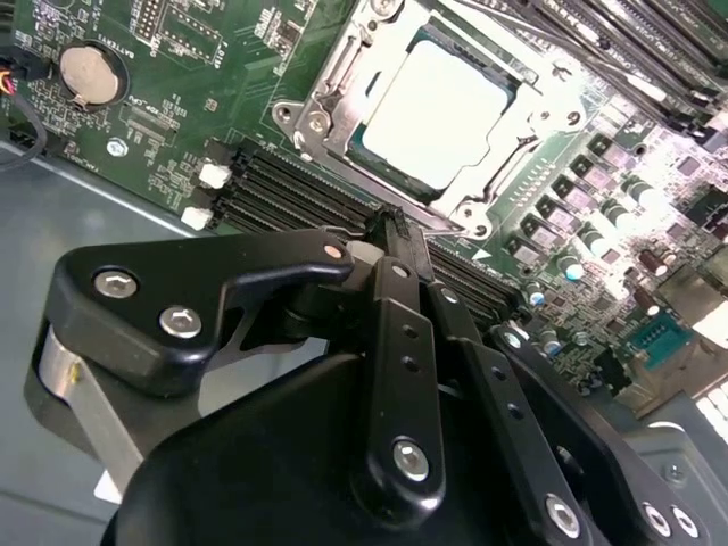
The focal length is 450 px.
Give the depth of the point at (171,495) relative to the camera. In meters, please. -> The depth of the point at (171,495) is 0.053 m.
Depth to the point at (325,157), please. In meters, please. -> The image puts the point at (325,157) at a depth of 0.179 m.
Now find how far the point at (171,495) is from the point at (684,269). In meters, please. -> The real-world distance between the point at (684,269) and the point at (171,495) is approximately 0.230 m.
